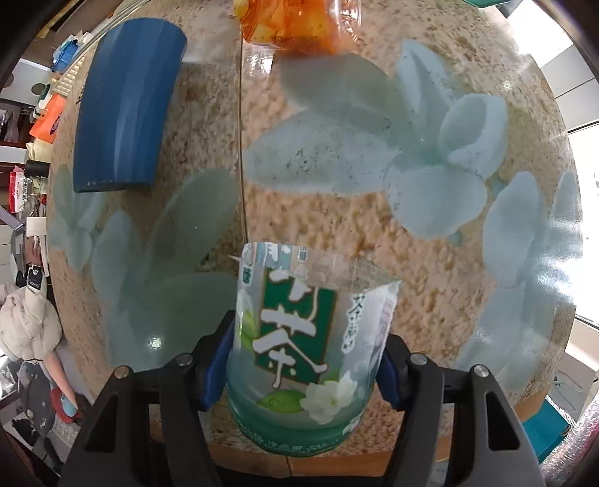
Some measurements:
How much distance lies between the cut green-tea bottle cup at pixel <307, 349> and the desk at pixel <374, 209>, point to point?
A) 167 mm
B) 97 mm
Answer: B) 97 mm
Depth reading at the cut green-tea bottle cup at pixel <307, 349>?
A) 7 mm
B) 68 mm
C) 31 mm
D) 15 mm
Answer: B) 68 mm
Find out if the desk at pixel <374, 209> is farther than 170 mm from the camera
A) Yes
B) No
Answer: B) No
